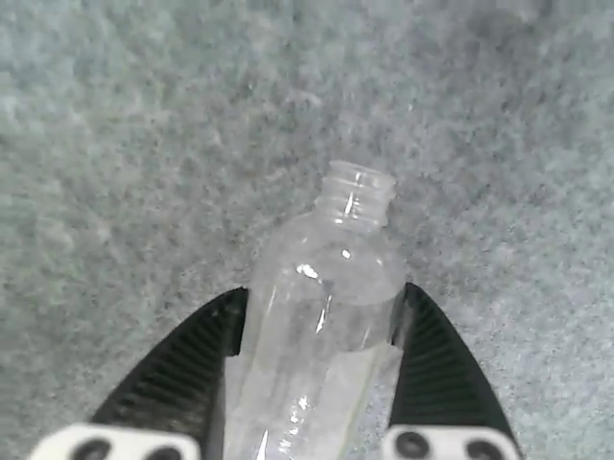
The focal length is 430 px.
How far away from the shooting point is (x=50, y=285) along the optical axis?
139 mm

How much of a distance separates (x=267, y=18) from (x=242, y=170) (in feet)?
0.148

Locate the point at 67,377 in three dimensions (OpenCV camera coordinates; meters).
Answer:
(-0.087, 0.051, 0.152)

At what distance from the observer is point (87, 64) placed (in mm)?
122

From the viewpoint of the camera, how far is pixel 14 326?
5.55 inches

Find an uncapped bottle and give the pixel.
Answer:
[326,288]

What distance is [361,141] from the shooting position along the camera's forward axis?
5.73 inches

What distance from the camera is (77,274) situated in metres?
0.139

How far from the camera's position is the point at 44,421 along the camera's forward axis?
0.156 metres

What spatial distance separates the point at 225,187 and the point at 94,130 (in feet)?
0.135

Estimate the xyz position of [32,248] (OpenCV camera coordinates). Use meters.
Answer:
(-0.088, 0.006, 0.134)

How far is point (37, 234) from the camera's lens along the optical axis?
0.437 ft

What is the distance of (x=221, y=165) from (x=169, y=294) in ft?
0.158

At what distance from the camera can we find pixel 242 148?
13.7cm

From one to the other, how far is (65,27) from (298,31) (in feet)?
0.210
